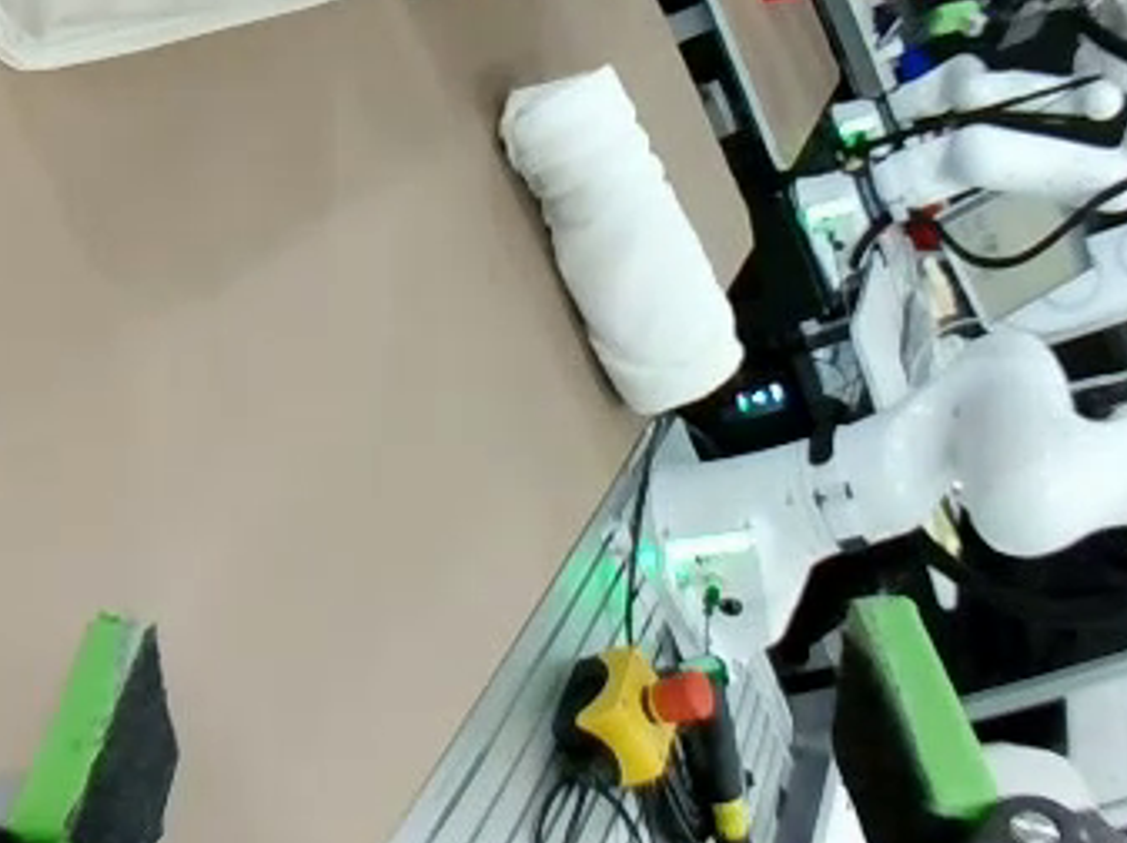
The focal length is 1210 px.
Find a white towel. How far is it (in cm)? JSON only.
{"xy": [633, 259], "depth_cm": 71.0}
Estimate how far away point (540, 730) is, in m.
0.82
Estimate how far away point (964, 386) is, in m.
0.99
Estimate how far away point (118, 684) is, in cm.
12.1
